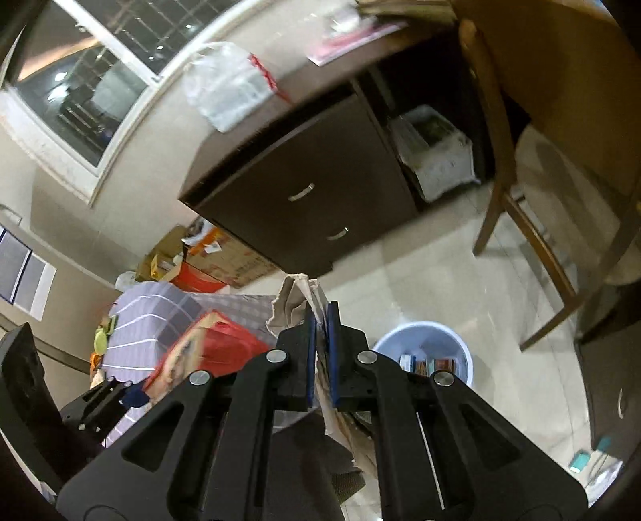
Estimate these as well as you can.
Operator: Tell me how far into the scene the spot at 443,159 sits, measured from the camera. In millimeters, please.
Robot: The range from the camera to the spot at 443,159 is 707 mm.
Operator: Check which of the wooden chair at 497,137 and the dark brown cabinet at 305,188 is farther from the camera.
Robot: Of the wooden chair at 497,137 and the dark brown cabinet at 305,188, the more distant from the viewpoint is the dark brown cabinet.
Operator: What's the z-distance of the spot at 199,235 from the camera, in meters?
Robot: Relative to the camera, the spot at 199,235 sits at a depth of 1.03 m.
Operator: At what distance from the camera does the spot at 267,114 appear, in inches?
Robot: From the lens, the spot at 267,114 is about 22 in away.
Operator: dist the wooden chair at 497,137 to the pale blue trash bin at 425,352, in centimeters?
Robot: A straight line from the wooden chair at 497,137 to the pale blue trash bin at 425,352 would be 57 cm long.
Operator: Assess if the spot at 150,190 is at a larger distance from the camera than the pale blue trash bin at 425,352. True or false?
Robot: True
